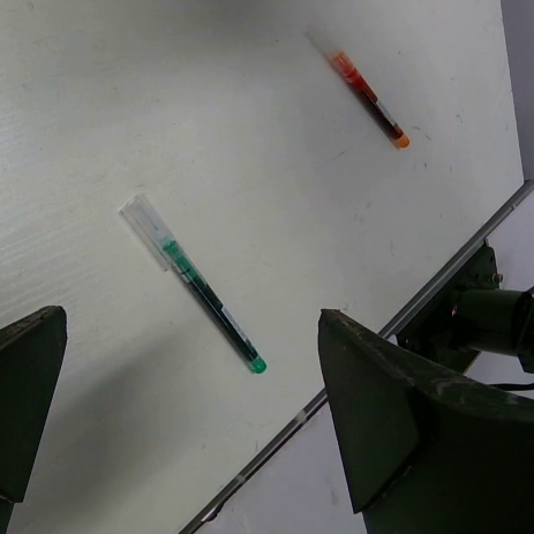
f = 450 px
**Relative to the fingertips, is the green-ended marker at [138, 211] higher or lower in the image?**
The green-ended marker at [138, 211] is higher in the image.

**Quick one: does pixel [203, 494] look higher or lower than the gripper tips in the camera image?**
Pixel [203, 494] is lower in the camera image.

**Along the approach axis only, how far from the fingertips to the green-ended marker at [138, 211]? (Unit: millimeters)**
Approx. 94 mm.

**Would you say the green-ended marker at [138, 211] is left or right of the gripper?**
Easy: left.

